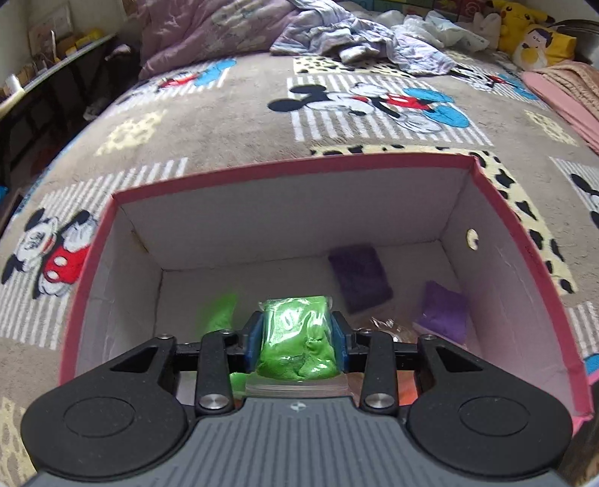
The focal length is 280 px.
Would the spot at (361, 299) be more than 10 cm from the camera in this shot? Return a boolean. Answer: True
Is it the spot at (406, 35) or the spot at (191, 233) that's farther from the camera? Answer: The spot at (406, 35)
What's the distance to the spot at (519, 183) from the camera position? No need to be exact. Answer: Around 32 cm
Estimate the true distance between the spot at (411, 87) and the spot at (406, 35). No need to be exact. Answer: Around 57 cm
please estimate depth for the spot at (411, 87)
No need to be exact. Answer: Around 52 cm
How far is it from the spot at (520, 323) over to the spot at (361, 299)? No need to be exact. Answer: Around 13 cm
